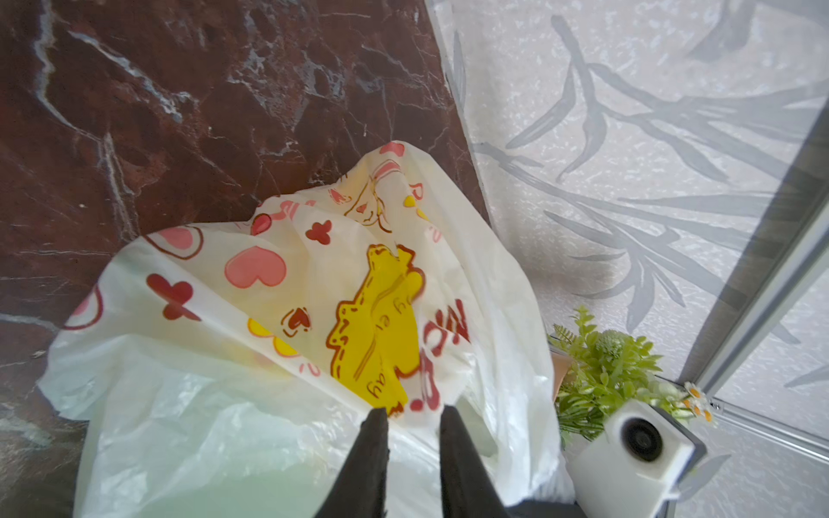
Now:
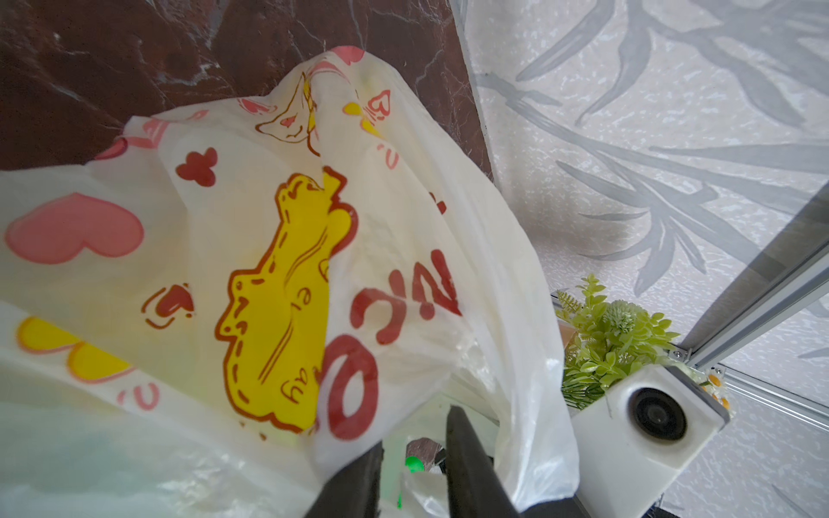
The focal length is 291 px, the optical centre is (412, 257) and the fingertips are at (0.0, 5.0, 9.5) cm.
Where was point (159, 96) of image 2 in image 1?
[259, 163]
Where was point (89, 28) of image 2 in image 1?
[227, 123]
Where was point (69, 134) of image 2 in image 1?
[204, 189]
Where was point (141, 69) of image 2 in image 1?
[251, 146]
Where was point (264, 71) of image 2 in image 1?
[325, 145]
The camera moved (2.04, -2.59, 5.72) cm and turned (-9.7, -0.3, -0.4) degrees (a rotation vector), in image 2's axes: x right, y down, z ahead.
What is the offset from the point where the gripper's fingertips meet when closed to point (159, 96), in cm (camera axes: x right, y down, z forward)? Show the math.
Same point in image 1: (259, 163)
Lens distortion: small
With the camera's turn undone = (259, 163) rotated by (9.7, 0.3, 0.4) degrees = (251, 104)
Parallax in x = 251 - 159 = 92 px
Pixels from centre = 251 - 412 = -161 px
Depth = (focal length × move right - pixels from centre × move ahead) / parallax = (291 × 2.04 - (-161) × 5.72) / 92 = (593.64 - (-920.92)) / 92 = 1514.56 / 92 = 16.5 cm
Right of the camera ≈ -14.5 cm
Down from the camera ≈ -8.6 cm
From the fingertips = (right, down, depth) - fingertips = (-14.5, -8.6, 16.5) - (0.0, 5.0, 9.5) = (-14.5, -13.6, 7.0) cm
Between the fingers? no
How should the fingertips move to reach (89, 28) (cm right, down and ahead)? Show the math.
Same point in image 1: (227, 123)
Lens distortion: small
With the camera's turn undone = (227, 123) rotated by (9.7, 0.3, 0.4) degrees = (212, 57)
Parallax in x = 212 - 89 = 123 px
Pixels from centre = 212 - 412 = -200 px
Depth = (focal length × move right - pixels from centre × move ahead) / parallax = (291 × 2.04 - (-200) × 5.72) / 123 = (593.64 - (-1144)) / 123 = 1737.64 / 123 = 14.1 cm
Right of the camera ≈ -15.8 cm
Down from the camera ≈ -10.5 cm
From the fingertips = (right, down, depth) - fingertips = (-15.8, -10.5, 14.1) - (0.0, 5.0, 9.5) = (-15.8, -15.5, 4.6) cm
Between the fingers? no
